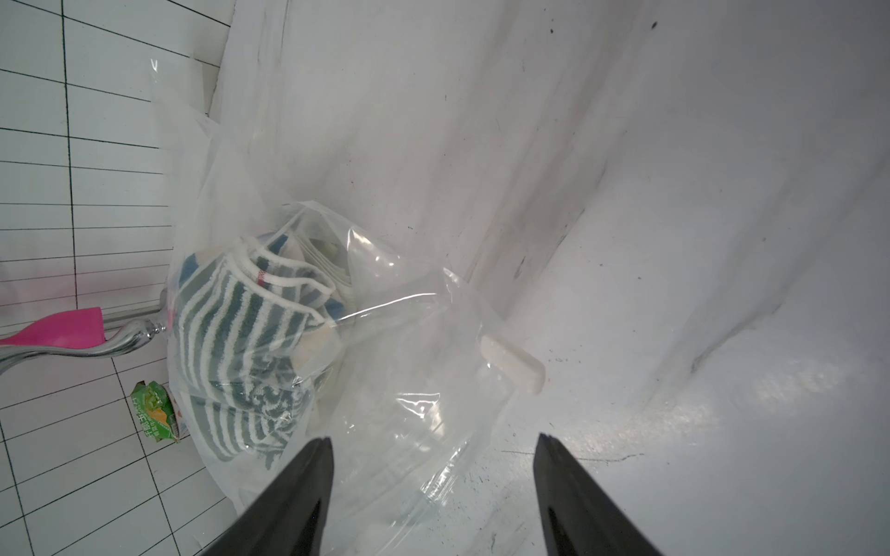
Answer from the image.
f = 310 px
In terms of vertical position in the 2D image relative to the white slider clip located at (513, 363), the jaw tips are further down.
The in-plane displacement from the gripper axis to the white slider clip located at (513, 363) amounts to 0.058 meters right and 0.069 meters down.
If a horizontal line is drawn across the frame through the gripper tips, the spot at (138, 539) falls below it.
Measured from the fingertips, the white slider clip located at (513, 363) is 0.150 meters away.
